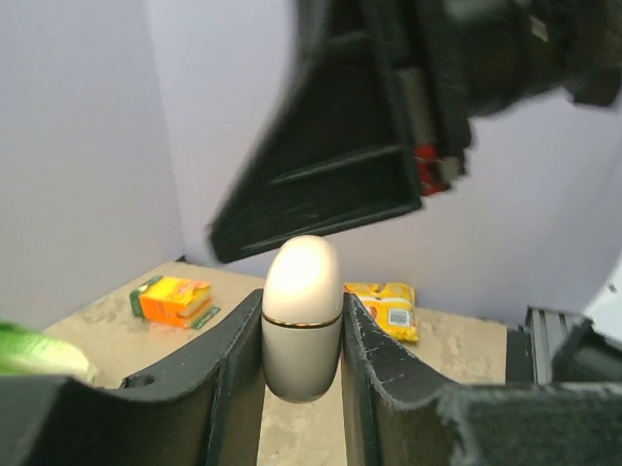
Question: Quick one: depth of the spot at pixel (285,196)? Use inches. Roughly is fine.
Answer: 6in

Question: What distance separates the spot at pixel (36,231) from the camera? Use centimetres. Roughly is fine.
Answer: 66cm

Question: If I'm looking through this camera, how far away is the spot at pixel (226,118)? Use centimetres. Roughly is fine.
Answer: 81cm

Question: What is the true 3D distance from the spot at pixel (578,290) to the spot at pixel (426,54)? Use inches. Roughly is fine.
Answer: 26in

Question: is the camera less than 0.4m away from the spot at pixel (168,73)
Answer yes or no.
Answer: no

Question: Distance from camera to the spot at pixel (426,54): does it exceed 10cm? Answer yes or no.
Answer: yes

